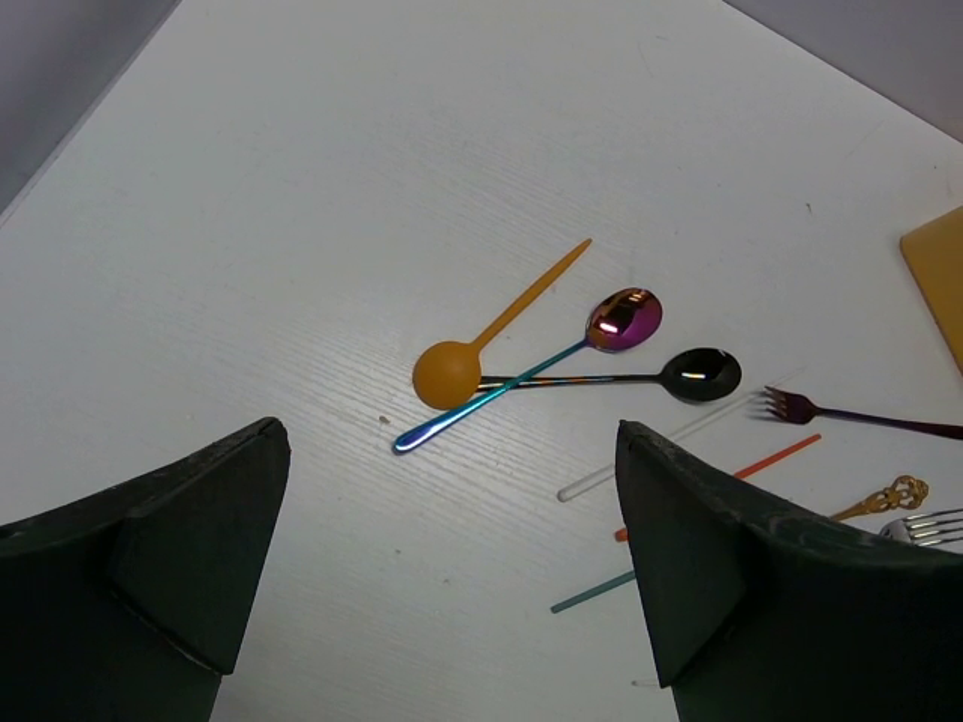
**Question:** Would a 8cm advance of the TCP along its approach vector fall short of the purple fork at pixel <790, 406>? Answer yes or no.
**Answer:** yes

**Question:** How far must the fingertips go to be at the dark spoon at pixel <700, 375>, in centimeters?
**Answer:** approximately 31.0cm

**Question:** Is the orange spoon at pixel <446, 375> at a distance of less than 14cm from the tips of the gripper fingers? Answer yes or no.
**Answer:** no

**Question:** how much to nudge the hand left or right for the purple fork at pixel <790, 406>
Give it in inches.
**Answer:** 9.7in to the right

